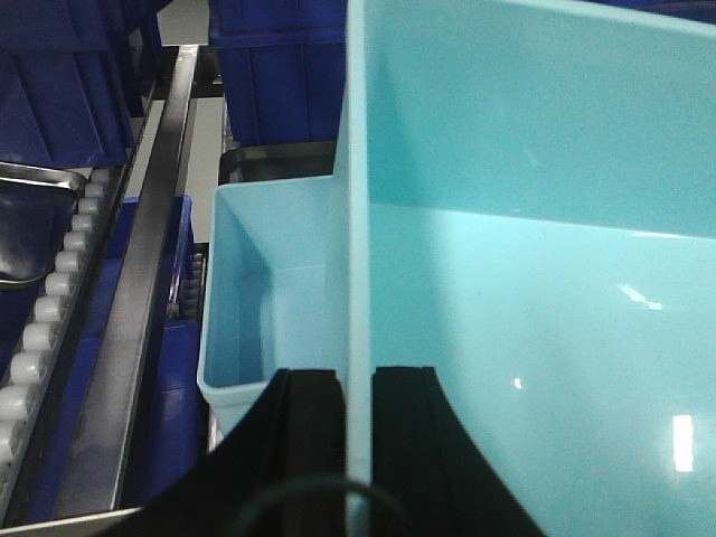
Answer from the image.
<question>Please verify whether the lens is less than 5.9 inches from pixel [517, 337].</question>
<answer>no</answer>
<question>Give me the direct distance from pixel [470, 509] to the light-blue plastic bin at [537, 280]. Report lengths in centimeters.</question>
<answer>18.1 centimeters</answer>
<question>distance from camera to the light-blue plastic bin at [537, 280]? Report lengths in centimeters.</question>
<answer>24.0 centimeters</answer>
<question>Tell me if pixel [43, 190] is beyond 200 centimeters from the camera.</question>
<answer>no</answer>
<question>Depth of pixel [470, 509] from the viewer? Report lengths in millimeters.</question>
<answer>73 millimeters</answer>
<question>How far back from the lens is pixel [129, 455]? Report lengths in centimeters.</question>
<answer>39.9 centimeters</answer>
